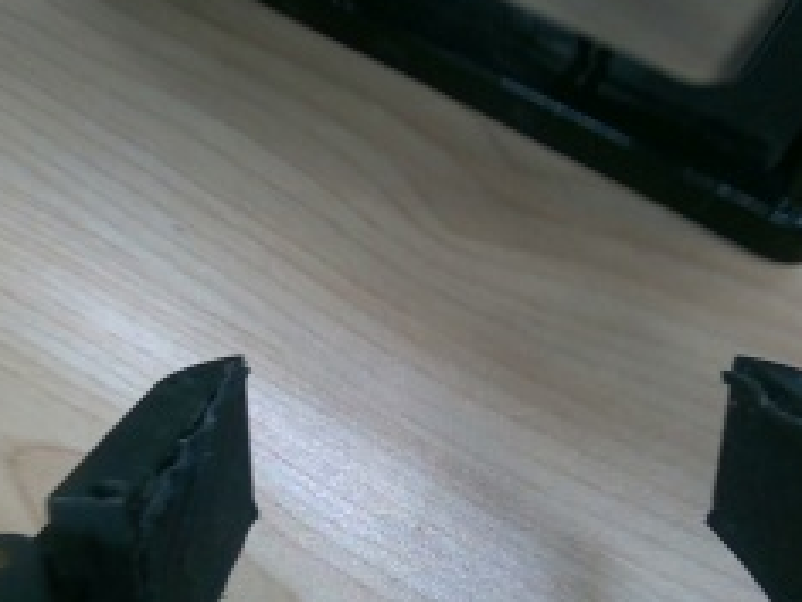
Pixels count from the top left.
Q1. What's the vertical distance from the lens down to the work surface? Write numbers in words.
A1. Fourteen centimetres

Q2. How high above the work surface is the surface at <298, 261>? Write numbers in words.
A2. Zero centimetres

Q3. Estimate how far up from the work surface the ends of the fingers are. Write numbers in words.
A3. Four centimetres

